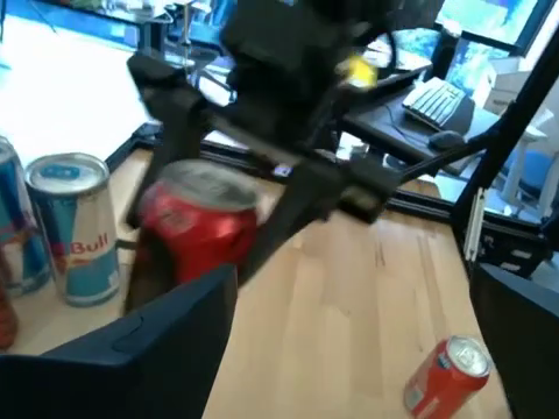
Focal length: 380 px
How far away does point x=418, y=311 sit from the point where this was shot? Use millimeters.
Approx. 614 millimeters.
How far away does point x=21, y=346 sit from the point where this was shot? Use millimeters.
Approx. 319 millimeters.
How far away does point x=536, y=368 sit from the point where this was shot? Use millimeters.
Approx. 73 millimeters.
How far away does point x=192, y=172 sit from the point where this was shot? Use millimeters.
Approx. 204 millimeters.
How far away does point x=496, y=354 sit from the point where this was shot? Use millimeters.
Approx. 87 millimeters.
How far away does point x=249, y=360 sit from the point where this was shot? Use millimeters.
Approx. 500 millimeters.
